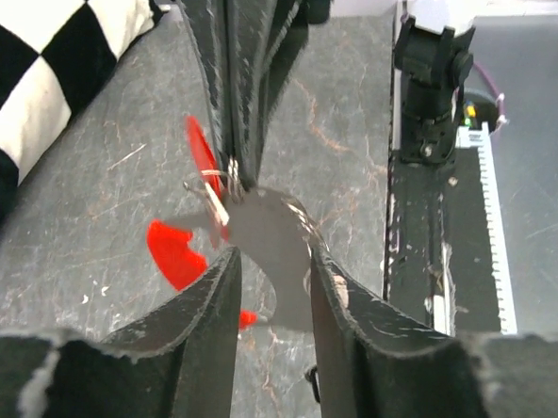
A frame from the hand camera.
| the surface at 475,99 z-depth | 0.591 m |
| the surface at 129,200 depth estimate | 0.573 m |
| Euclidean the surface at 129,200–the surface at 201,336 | 0.538 m |
